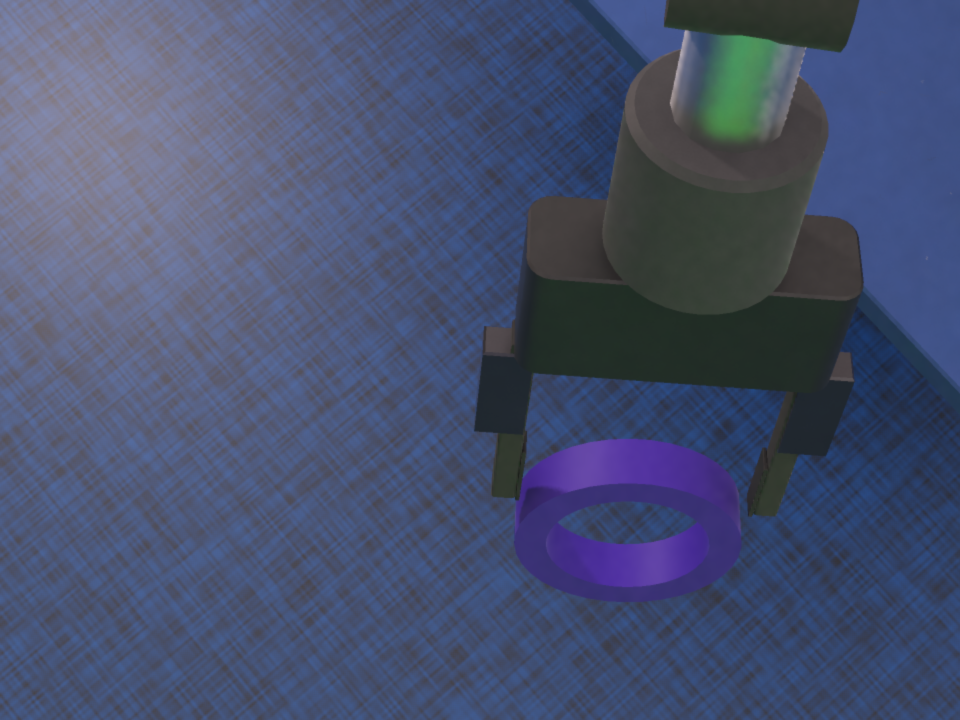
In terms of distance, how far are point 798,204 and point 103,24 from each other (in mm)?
1289

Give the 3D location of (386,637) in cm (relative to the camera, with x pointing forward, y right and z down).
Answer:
(166.4, -8.4, 25.1)

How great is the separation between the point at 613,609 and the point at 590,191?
1.313 ft

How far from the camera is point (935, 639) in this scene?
166.0cm

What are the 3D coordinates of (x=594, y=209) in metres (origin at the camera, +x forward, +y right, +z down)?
(0.712, 0.044, -0.058)

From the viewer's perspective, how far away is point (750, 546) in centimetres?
168.2

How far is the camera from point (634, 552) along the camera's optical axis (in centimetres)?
89.9

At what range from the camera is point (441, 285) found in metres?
1.744

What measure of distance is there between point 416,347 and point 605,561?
2.788 ft

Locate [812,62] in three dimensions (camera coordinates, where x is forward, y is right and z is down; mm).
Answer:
(1120, 202, -181)

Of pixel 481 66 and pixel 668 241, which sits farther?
pixel 481 66

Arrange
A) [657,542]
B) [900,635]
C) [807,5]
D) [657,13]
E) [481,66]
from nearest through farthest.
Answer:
[807,5] → [657,542] → [657,13] → [900,635] → [481,66]

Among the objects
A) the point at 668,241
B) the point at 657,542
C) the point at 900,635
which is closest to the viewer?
the point at 668,241

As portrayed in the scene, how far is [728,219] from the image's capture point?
2.094ft

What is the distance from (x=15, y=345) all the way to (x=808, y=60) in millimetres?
899

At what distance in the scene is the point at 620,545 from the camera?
0.902 meters

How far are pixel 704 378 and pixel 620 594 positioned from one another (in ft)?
0.628

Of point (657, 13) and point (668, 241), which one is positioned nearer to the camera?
point (668, 241)

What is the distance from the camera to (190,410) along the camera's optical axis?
1.716 metres

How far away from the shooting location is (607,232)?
2.261 ft

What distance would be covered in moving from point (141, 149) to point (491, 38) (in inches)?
14.07

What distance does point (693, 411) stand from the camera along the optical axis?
171.3cm
